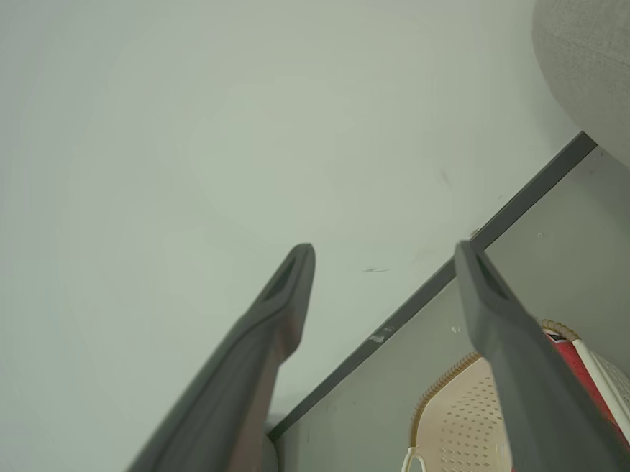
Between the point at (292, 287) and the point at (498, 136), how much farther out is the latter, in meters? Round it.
0.44
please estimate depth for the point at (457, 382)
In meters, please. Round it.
0.46
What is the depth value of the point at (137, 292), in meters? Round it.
0.79
